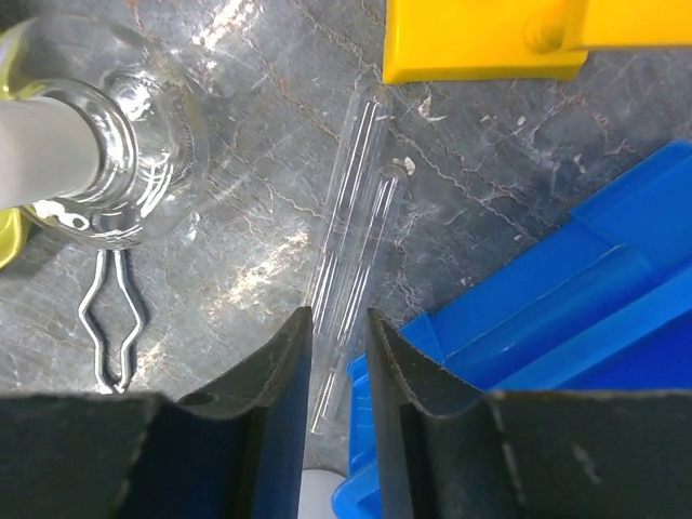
### Point (587, 223) — depth (metres)?
0.178

### Measure how much further back point (589, 75) is relative to point (84, 63). [metres]
0.043

### Looking at this photo, what's the depth of point (29, 100) (metres)?
0.118

### What's the depth to point (336, 333) (metres)?
0.223

### I'd like the distance from the camera to point (271, 211). [metres]
0.200

### Give the 3D distance separating point (587, 223) and point (348, 230). [metres]
0.104

### What distance separates point (271, 211) from point (84, 63) (metres)?
0.092

